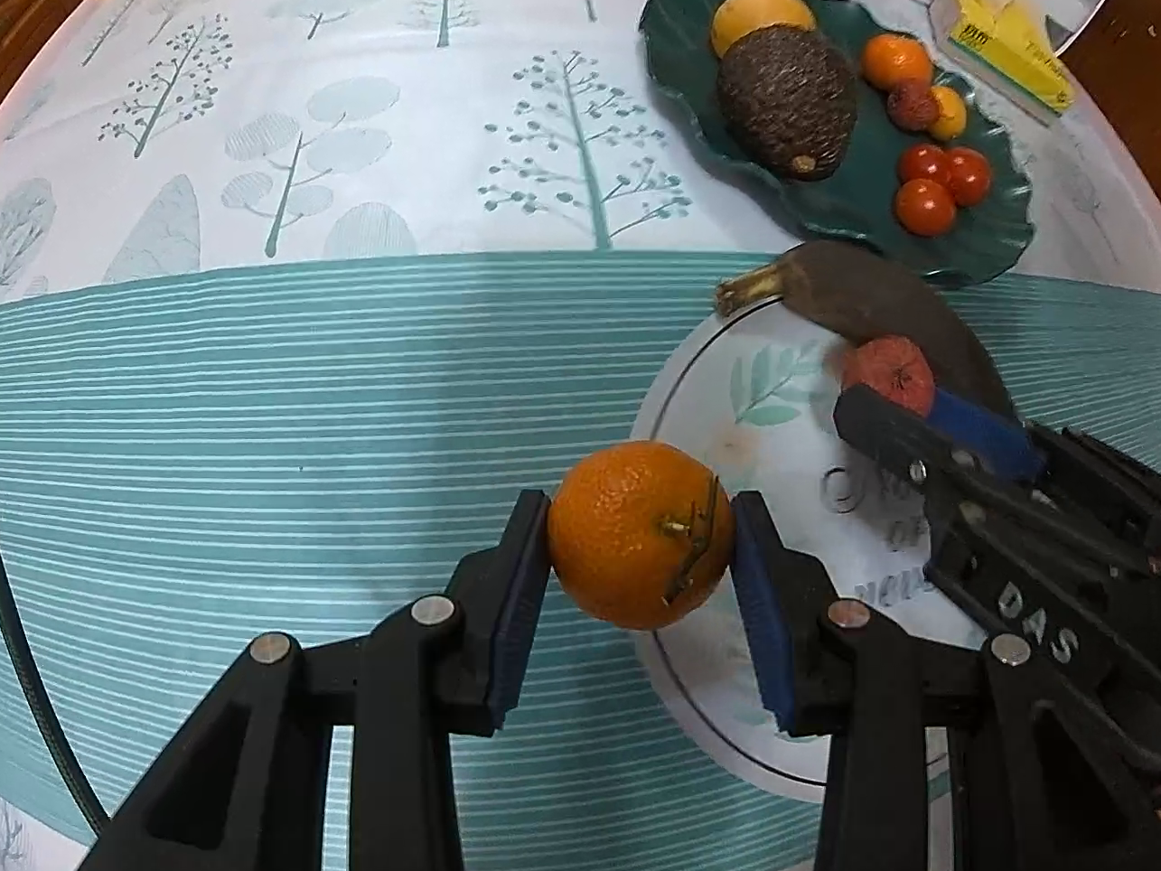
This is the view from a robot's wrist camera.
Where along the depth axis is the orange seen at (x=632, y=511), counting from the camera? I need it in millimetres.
about 97 millimetres
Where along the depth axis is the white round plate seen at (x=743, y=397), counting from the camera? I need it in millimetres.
about 189 millimetres
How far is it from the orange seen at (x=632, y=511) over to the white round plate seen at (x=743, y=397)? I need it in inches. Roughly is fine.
about 4 inches
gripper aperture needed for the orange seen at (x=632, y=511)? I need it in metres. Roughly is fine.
about 0.04 metres
